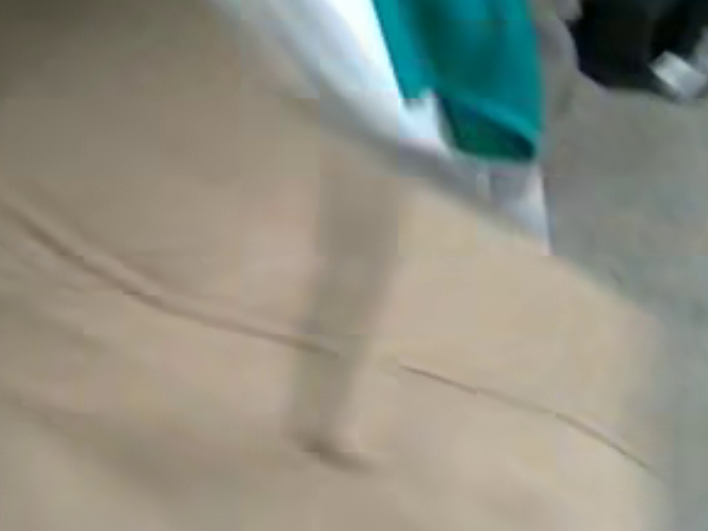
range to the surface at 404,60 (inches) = 19.6
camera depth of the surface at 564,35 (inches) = 22.6
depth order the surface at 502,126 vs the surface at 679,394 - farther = surface at 679,394
